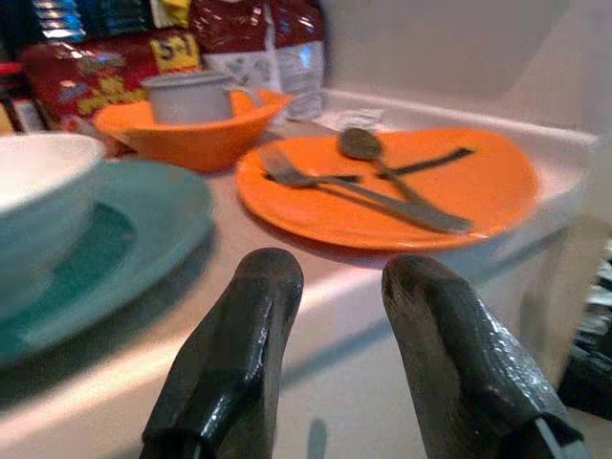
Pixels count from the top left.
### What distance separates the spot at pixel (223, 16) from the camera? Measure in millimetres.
446 millimetres

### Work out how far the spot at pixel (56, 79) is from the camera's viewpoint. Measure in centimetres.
39.2 centimetres

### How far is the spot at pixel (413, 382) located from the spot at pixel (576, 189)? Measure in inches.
10.5 inches

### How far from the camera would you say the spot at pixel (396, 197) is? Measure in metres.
0.267 metres

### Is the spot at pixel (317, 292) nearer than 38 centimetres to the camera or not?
yes

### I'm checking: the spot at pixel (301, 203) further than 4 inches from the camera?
yes

